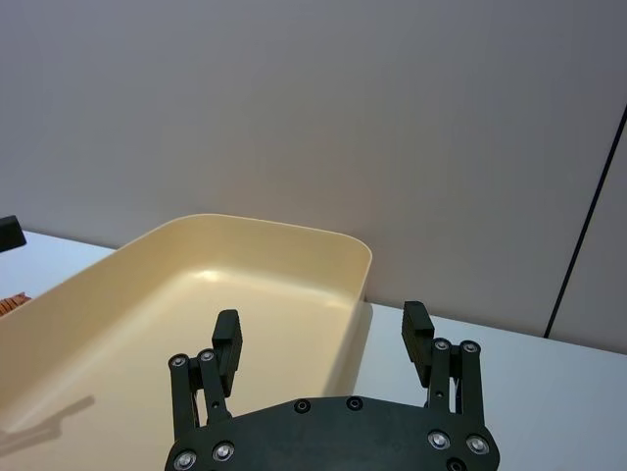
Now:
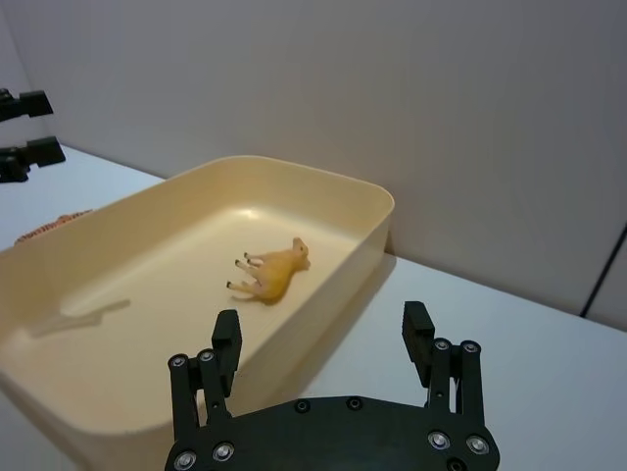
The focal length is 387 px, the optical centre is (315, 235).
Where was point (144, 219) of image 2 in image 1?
[97, 297]
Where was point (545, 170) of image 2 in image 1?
[503, 209]
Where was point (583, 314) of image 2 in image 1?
[546, 335]
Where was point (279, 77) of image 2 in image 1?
[237, 133]
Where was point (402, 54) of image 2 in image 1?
[365, 111]
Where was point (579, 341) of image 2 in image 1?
[554, 361]
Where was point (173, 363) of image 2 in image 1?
on the gripper
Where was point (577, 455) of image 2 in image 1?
out of view
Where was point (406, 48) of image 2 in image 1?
[369, 105]
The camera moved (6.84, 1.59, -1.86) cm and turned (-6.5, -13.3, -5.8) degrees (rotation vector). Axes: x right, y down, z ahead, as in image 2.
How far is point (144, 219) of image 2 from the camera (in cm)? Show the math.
In image 1: (97, 297)
Lens distortion: small
Without the rotation = (97, 297) rotated by (6.5, 13.3, 5.8) degrees = (202, 233)
Parallax in x = 202 - 144 = 58 px
Pixels from centre = 202 - 315 = -113 px
Depth = (focal length · move right - pixels from centre · move ahead) / parallax = (387 · 6.84 - (-113) · (-1.86)) / 58 = (2647.08 - 210.18) / 58 = 2436.9 / 58 = 42.0 cm
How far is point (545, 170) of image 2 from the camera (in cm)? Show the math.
In image 1: (503, 209)
Lens distortion: small
Without the rotation = (503, 209) rotated by (6.5, 13.3, 5.8) degrees = (639, 184)
Parallax in x = 639 - 545 = 94 px
Pixels from centre = 639 - 315 = 324 px
Depth = (focal length · move right - pixels from centre · move ahead) / parallax = (387 · 6.84 - 324 · (-1.86)) / 94 = (2647.08 - (-602.64)) / 94 = 3249.72 / 94 = 34.6 cm
